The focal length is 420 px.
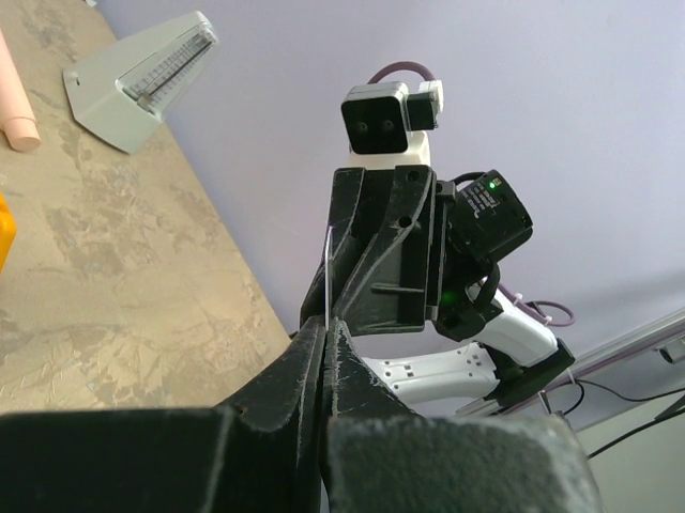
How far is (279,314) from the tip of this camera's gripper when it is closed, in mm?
681

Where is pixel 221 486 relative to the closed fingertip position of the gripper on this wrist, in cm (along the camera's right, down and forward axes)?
(-0.3, -0.5, -11.4)

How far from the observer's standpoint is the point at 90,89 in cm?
52.0

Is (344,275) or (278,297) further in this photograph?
(278,297)

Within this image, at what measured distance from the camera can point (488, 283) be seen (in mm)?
388

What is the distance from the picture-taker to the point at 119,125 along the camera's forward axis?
54.4 cm

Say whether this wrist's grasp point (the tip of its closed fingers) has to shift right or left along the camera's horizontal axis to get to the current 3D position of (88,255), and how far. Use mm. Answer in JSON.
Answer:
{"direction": "left", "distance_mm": 260}

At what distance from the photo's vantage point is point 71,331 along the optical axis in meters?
0.361

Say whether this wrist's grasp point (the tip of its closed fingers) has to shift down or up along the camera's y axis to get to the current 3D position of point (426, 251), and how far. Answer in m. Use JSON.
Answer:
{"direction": "up", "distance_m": 0.029}

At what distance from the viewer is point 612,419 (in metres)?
0.740

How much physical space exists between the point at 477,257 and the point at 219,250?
0.497m

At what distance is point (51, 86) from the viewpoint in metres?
0.512

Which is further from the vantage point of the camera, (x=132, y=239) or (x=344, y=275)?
(x=132, y=239)

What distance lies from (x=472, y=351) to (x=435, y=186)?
0.362 m

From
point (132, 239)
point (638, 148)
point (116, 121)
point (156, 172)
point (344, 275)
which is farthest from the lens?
point (638, 148)

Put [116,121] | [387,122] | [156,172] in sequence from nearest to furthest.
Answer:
[387,122] < [116,121] < [156,172]

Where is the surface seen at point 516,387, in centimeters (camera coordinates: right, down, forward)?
(21.9, 16.7, 54.3)

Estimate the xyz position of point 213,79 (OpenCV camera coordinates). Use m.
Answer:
(-0.251, -0.333, 0.765)

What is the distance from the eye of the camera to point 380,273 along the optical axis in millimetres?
225

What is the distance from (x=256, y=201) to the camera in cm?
78.6

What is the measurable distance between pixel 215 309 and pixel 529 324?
418 mm

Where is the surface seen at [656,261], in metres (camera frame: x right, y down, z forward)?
(0.530, 0.002, 0.711)

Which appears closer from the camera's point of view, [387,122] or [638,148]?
[387,122]

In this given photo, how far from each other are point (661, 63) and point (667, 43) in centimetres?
3.0

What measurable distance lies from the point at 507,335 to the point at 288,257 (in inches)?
17.67

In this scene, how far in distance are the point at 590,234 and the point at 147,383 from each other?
0.714 metres

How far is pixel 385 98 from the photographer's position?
0.858 feet
